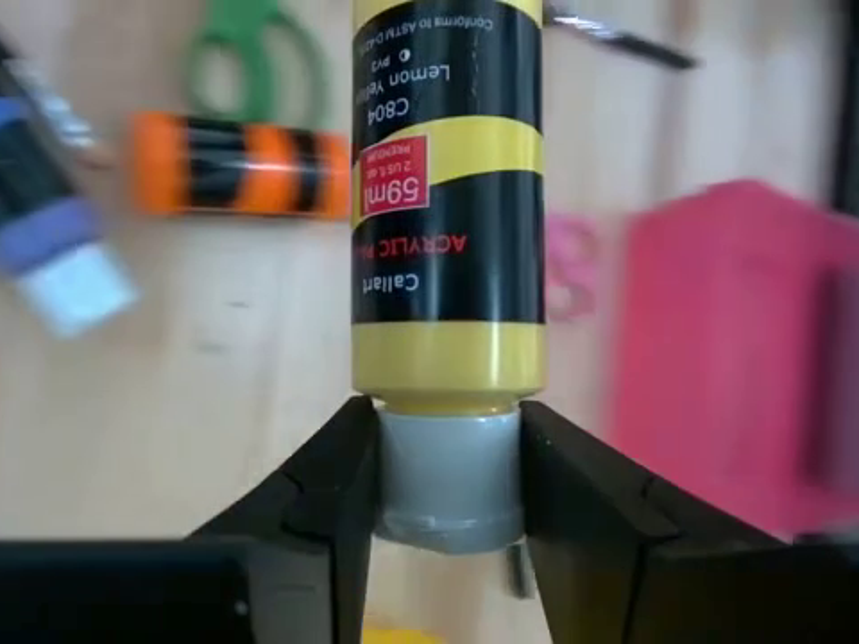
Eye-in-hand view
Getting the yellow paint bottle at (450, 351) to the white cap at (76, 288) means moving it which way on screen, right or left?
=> Left
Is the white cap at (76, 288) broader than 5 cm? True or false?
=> False
